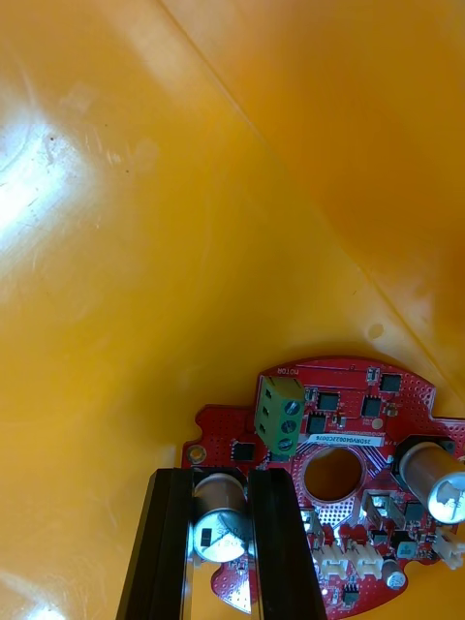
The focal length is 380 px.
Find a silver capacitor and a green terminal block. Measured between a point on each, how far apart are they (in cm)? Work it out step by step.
Silver capacitor: pixel (222, 526), depth ≈ 9.1 cm
Green terminal block: pixel (280, 410), depth ≈ 9.4 cm
Difference in the image plane ≈ 3.1 cm
Depth difference = 9.4 − 9.1 = 0.3 cm
Distance = √(difference in the image plane² + depth difference²) = √(3.1² + 0.3²) = 3.1 cm
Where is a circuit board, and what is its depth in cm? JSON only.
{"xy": [365, 410], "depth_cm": 11.0}
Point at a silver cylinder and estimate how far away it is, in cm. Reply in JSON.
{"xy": [438, 480], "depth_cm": 10.1}
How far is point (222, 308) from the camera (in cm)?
10.1
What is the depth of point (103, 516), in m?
0.118
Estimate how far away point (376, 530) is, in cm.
11.9
